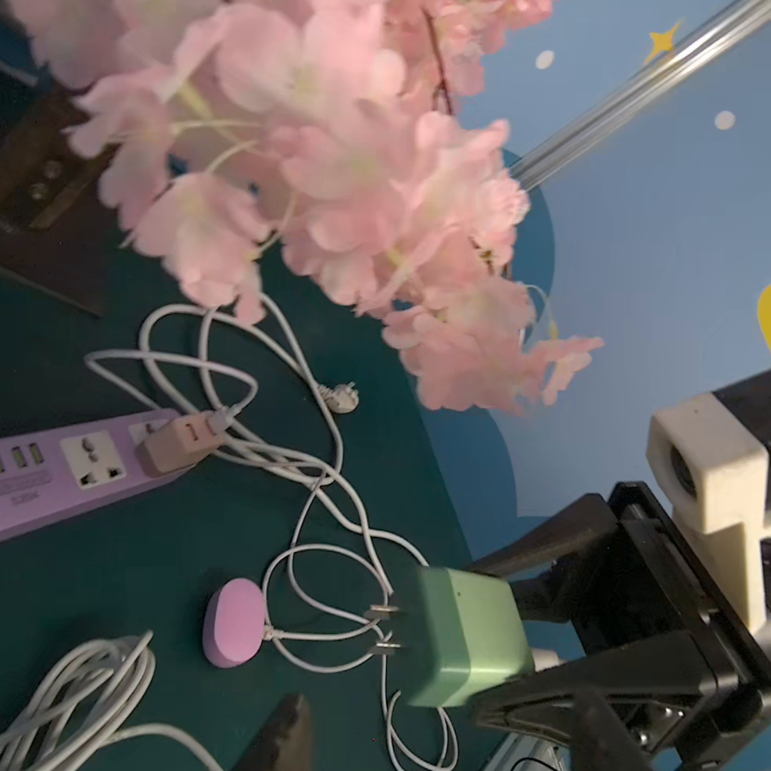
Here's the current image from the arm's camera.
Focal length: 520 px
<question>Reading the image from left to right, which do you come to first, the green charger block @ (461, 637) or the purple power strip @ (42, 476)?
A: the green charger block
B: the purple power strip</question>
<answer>B: the purple power strip</answer>
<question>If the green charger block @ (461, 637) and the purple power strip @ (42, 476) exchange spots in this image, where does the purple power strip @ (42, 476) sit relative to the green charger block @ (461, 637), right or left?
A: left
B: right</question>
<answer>B: right</answer>
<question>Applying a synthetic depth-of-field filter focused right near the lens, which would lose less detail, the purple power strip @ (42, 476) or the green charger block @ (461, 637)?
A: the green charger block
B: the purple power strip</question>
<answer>A: the green charger block</answer>
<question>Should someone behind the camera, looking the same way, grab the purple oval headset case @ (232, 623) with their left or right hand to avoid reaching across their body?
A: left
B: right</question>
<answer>A: left</answer>
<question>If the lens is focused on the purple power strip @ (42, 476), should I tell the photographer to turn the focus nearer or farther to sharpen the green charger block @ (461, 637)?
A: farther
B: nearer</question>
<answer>B: nearer</answer>
